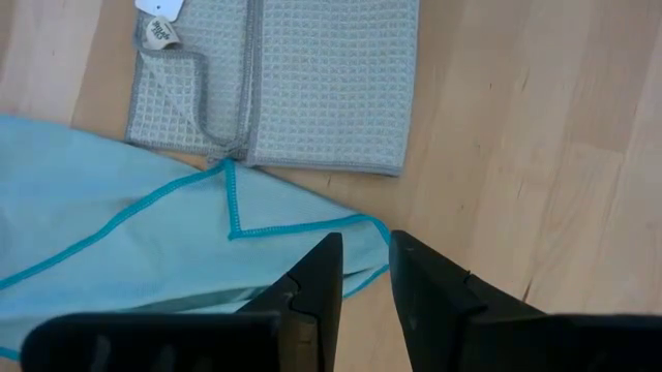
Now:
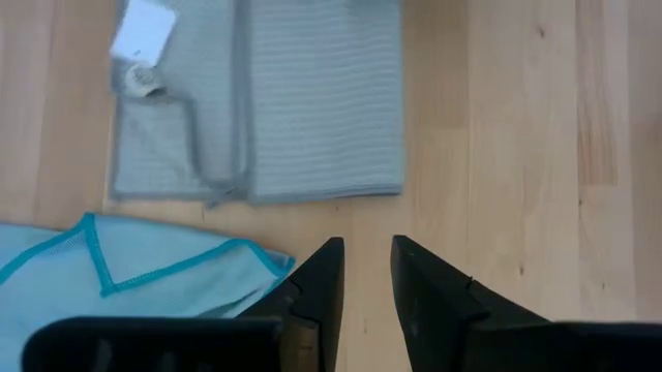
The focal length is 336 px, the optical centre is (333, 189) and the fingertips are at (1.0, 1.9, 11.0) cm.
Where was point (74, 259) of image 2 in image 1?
[210, 199]
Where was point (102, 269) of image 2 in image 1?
[234, 213]
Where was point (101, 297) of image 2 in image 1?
[228, 239]
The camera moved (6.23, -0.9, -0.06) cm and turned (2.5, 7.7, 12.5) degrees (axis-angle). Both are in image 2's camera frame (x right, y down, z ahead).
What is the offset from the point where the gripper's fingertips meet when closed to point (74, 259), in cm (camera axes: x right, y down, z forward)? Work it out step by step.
Match in image 1: (210, 199)
Lens distortion: small
Without the rotation = (210, 199) rotated by (-2.5, -7.7, -12.5) degrees = (163, 248)
Disparity in x = 163 - 74 = 89 px
Pixels from centre = 163 - 333 = -170 px
Depth = (focal length · move right - pixels from centre · move ahead) / disparity = (336 · 6.23 - (-170) · (-0.06)) / 89 = (2093.28 - 10.2) / 89 = 2083.08 / 89 = 23.4 cm
Right of the camera ≈ -18.3 cm
Down from the camera ≈ 5.0 cm
From the fingertips = (right, down, depth) - fingertips = (-18.3, 5.0, 23.4) - (1.0, 1.9, 11.0) = (-19.3, 3.1, 12.4) cm
Would the fingertips close on that exact spot? no
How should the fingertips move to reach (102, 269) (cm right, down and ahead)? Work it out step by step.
Match in image 1: (234, 213)
Lens distortion: small
Without the rotation = (234, 213) rotated by (-2.5, -7.7, -12.5) degrees = (192, 256)
Disparity in x = 192 - 102 = 90 px
Pixels from centre = 192 - 333 = -141 px
Depth = (focal length · move right - pixels from centre · move ahead) / disparity = (336 · 6.23 - (-141) · (-0.06)) / 90 = (2093.28 - 8.46) / 90 = 2084.82 / 90 = 23.2 cm
Right of the camera ≈ -16.2 cm
Down from the camera ≈ 5.5 cm
From the fingertips = (right, down, depth) - fingertips = (-16.2, 5.5, 23.2) - (1.0, 1.9, 11.0) = (-17.2, 3.6, 12.2) cm
Would the fingertips close on that exact spot? no
